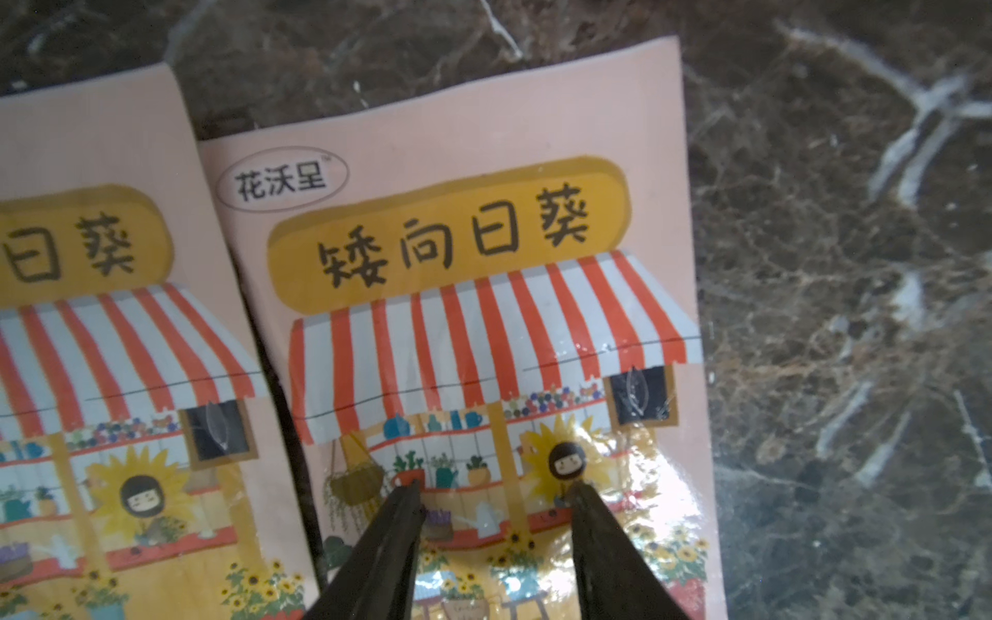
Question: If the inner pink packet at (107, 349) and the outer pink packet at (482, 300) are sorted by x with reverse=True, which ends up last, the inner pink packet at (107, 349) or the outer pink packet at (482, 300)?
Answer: the inner pink packet

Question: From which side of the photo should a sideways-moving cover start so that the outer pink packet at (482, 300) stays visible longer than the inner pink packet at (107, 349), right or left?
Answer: left

